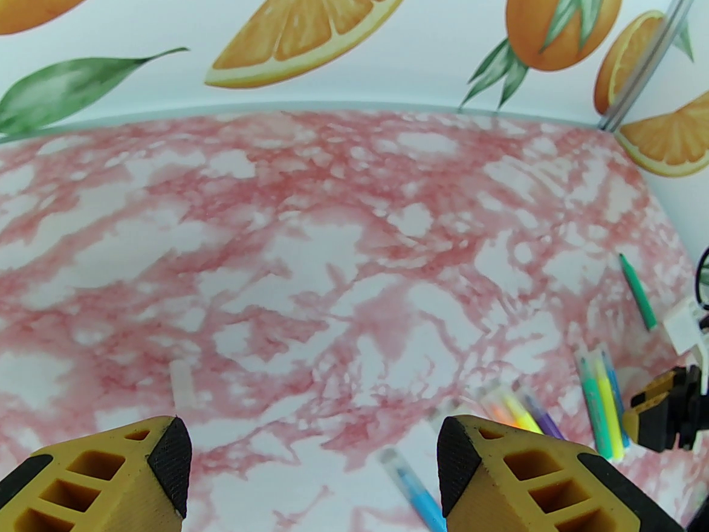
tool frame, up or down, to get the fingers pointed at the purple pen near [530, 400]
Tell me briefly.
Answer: It's down in the gripper's frame.
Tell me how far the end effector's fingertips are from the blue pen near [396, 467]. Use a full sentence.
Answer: The gap between the jaw tips and the blue pen near [396, 467] is about 8.8 inches.
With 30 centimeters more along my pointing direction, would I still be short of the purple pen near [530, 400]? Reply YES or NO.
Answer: NO
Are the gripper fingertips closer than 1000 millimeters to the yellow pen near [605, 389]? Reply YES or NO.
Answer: YES
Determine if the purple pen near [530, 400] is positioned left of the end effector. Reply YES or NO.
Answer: NO
